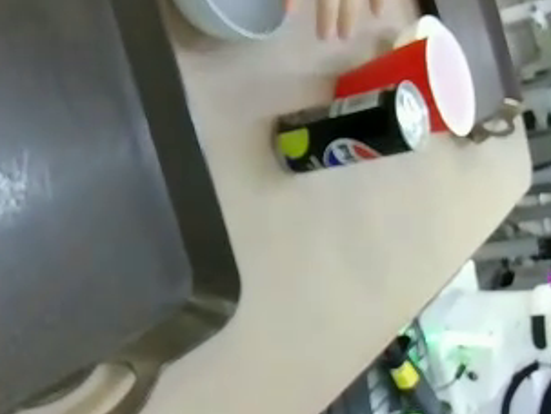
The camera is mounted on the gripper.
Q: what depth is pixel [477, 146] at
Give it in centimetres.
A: 91.0 centimetres.
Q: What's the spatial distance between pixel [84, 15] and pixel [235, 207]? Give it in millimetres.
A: 177 millimetres.
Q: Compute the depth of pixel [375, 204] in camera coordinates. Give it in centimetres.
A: 64.8 centimetres.
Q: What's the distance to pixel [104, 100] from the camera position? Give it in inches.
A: 15.4 inches.
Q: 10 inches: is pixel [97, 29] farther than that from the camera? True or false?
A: True.
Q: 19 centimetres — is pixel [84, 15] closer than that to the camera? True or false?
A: False.
